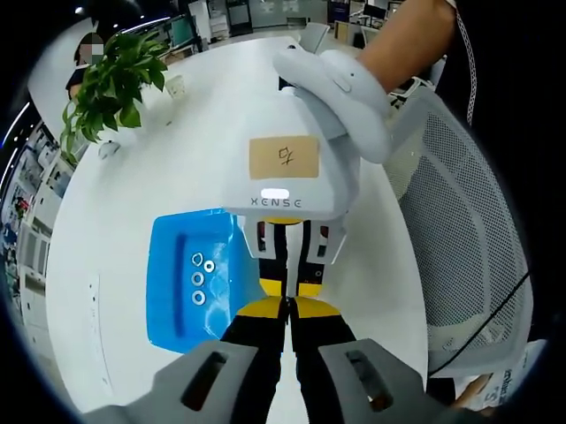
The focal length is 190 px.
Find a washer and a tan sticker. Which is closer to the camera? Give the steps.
Washer: pixel (199, 298), depth ≈ 20.6 cm
Tan sticker: pixel (276, 156), depth ≈ 6.5 cm
Compare the depths: 6.5 < 20.6
Answer: tan sticker
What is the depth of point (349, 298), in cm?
20.2
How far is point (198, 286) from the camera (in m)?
0.213
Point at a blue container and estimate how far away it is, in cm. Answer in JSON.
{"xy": [179, 324], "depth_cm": 18.6}
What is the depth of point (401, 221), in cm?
24.4
